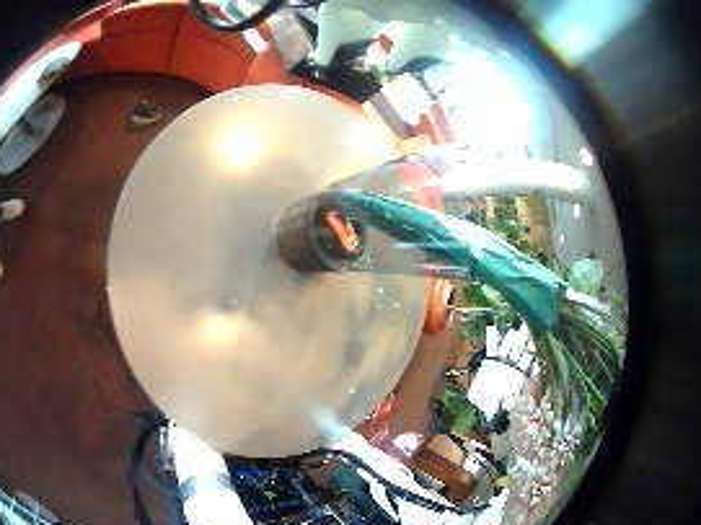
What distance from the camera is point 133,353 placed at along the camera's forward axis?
0.119 metres

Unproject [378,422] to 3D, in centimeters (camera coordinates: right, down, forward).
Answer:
(34.6, 131.6, 134.3)

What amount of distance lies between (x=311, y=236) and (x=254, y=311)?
146 millimetres

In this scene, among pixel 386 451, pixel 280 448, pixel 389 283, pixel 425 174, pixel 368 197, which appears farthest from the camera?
pixel 386 451

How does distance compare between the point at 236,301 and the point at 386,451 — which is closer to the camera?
the point at 236,301

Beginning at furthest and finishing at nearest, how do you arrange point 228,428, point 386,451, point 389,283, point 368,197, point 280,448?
1. point 386,451
2. point 389,283
3. point 280,448
4. point 228,428
5. point 368,197

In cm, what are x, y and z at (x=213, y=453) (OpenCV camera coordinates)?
(-21.1, 33.2, 16.9)

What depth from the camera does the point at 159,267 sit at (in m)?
0.162

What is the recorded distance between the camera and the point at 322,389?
1.202 ft

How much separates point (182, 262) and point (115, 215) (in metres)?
0.112

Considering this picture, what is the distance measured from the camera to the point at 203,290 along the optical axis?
20.4cm

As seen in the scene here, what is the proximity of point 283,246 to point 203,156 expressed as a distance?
18.2cm

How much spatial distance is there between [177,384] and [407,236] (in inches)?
13.20

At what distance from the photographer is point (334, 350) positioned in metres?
0.392

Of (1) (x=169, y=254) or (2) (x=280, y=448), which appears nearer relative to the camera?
(1) (x=169, y=254)

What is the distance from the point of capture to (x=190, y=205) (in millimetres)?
197

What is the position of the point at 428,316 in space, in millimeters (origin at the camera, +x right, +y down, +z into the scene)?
(800, 506, 1931)

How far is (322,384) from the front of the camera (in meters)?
0.365

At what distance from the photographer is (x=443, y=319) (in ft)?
6.292

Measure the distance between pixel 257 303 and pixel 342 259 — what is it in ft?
0.489

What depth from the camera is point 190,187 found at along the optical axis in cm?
19.7

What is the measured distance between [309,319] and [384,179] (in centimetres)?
26.2

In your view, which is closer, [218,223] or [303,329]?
[218,223]
